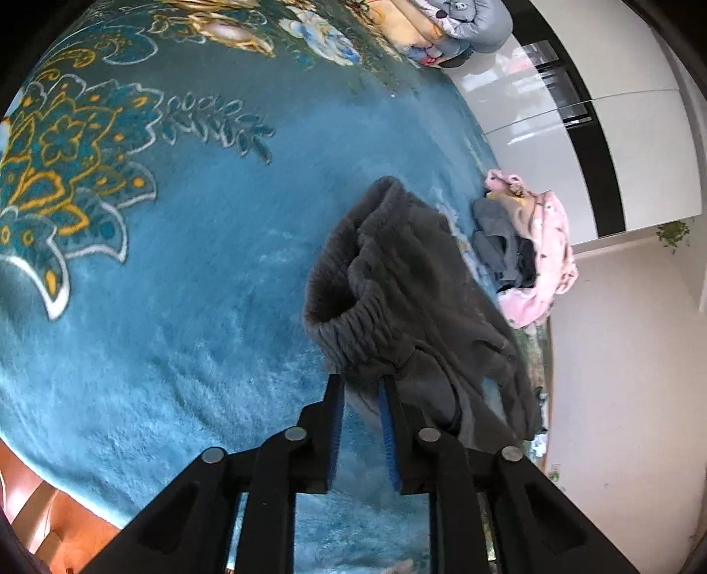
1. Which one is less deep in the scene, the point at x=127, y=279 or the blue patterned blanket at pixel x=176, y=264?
the point at x=127, y=279
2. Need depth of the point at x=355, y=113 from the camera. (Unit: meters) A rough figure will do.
0.29m
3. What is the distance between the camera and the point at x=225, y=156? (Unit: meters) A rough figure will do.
0.16m
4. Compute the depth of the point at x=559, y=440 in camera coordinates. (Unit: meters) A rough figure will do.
1.53m
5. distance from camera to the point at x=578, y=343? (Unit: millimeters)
2002mm
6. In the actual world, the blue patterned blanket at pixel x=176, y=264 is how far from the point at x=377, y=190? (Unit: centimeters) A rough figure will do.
20cm
